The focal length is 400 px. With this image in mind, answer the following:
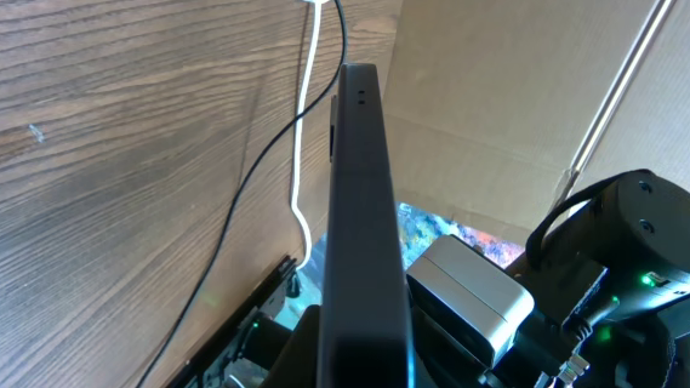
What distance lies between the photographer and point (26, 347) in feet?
0.898

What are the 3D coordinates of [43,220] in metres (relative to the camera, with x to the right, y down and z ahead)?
(-0.198, 0.017, 0.252)

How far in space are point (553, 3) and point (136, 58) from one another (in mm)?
715

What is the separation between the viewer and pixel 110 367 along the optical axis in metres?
0.363

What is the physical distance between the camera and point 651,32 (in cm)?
67.0

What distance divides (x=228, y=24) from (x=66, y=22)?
14.8cm

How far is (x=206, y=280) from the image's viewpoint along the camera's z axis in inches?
18.26

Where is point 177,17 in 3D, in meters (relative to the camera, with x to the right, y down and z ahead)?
(-0.128, -0.135, 0.295)

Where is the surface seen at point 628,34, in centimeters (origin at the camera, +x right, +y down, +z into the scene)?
(49.3, -27.8, 68.1)

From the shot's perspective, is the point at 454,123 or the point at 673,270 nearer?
the point at 673,270

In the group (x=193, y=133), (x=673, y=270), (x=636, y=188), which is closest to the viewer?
(x=673, y=270)

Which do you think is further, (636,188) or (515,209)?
(515,209)

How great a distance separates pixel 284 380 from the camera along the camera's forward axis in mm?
62

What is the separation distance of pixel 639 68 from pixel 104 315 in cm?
87.9

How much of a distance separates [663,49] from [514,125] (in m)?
0.265

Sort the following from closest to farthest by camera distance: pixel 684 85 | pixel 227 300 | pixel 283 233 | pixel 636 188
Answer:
1. pixel 636 188
2. pixel 227 300
3. pixel 283 233
4. pixel 684 85

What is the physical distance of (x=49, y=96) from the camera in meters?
0.229

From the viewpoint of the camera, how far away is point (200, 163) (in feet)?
1.247

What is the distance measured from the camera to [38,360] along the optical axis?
28.6cm

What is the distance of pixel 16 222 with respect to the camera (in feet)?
0.779

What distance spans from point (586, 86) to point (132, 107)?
771 millimetres

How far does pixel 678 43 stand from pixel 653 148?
0.189 m

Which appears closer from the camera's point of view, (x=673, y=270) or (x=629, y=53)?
(x=673, y=270)
